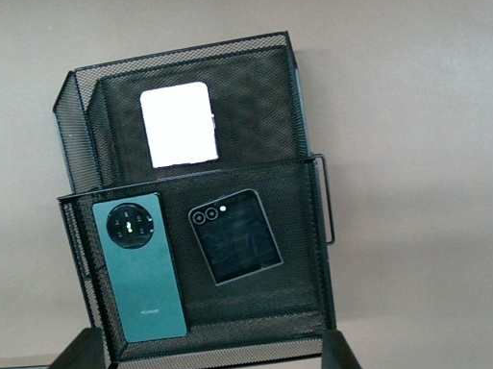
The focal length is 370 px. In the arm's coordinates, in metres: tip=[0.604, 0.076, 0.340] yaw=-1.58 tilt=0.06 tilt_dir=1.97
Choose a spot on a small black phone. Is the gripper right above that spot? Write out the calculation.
Small black phone: pixel (234, 235)
Spot straight below the gripper: (239, 236)
Gap right in the image ≈ -0.005 m
Gap up in the image ≈ 0.000 m
Image right, in the arm's axes = (cos(yaw), sin(yaw)) = (cos(-1.58), sin(-1.58)) = (-0.009, -1.000)
Image up, in the arm's axes = (-sin(yaw), cos(yaw)) = (1.000, -0.009)
Move = gap right × image right + gap up × image up = -0.005 × (-0.009, -1.000) + 0.000 × (1.000, -0.009) = (0.000, 0.005) m
Goal = tip + move = (0.604, 0.076) + (0.000, 0.005) = (0.604, 0.081) m
Length of the move = √(0.000² + 0.005²) = 0.005 m
Lined up (within 0.02 m)? 0.005 < 0.02, so yes
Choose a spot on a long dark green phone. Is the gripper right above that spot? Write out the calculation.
Long dark green phone: pixel (139, 266)
Spot straight below the gripper: (239, 236)
Gap right in the image ≈ -0.102 m
Gap up in the image ≈ -0.033 m
Image right, in the arm's axes = (cos(yaw), sin(yaw)) = (cos(-1.58), sin(-1.58)) = (-0.009, -1.000)
Image up, in the arm's axes = (-sin(yaw), cos(yaw)) = (1.000, -0.009)
Move = gap right × image right + gap up × image up = -0.102 × (-0.009, -1.000) + (-0.033) × (1.000, -0.009) = (-0.032, 0.102) m
Goal = tip + move = (0.604, 0.076) + (-0.032, 0.102) = (0.572, 0.178) m
Length of the move = √((-0.032)² + 0.102²) = 0.107 m
Lined up (within 0.02 m)? 0.107 ≥ 0.02, so no
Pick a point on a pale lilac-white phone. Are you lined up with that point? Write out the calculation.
Pale lilac-white phone: pixel (181, 122)
Spot straight below the gripper: (239, 236)
Gap right in the image ≈ -0.065 m
Gap up in the image ≈ 0.113 m
Image right, in the arm's axes = (cos(yaw), sin(yaw)) = (cos(-1.58), sin(-1.58)) = (-0.009, -1.000)
Image up, in the arm's axes = (-sin(yaw), cos(yaw)) = (1.000, -0.009)
Move = gap right × image right + gap up × image up = -0.065 × (-0.009, -1.000) + 0.113 × (1.000, -0.009) = (0.114, 0.064) m
Goal = tip + move = (0.604, 0.076) + (0.114, 0.064) = (0.718, 0.140) m
Length of the move = √(0.114² + 0.064²) = 0.131 m
Lined up (within 0.02 m)? 0.131 ≥ 0.02, so no
